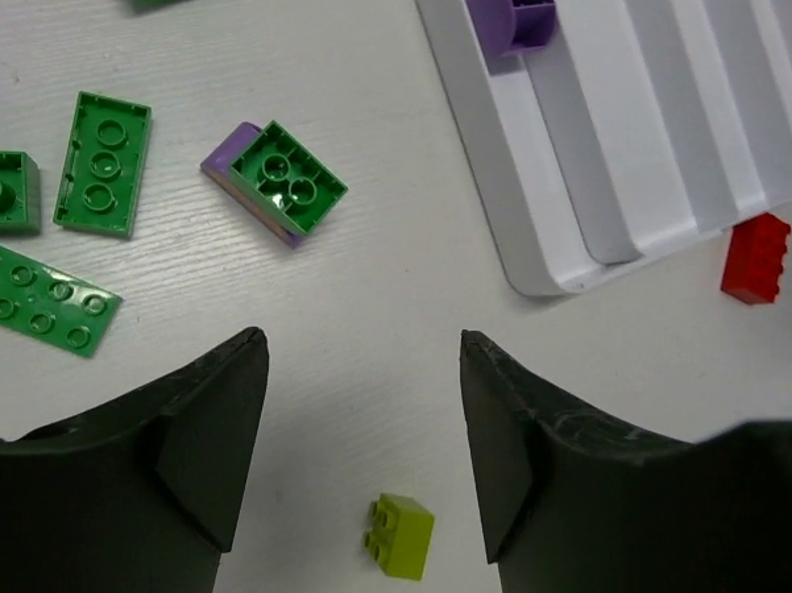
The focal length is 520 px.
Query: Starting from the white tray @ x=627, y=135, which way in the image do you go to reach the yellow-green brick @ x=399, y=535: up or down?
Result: down
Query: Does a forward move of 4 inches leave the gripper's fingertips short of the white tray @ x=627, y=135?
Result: Yes
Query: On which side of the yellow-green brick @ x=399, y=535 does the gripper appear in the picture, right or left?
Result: left
